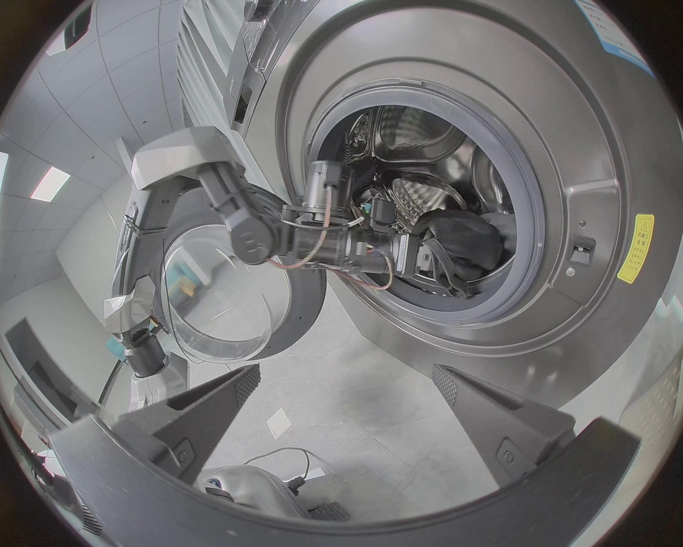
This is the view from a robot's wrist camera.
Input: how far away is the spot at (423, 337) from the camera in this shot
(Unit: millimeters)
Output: 329 mm.
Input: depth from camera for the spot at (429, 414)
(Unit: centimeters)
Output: 38.6 cm.
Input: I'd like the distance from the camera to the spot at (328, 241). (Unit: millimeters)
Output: 201 mm.
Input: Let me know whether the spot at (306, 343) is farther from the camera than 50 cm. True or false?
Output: True.
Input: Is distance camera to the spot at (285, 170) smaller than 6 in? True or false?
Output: False.
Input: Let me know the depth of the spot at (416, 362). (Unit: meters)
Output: 0.448 m.
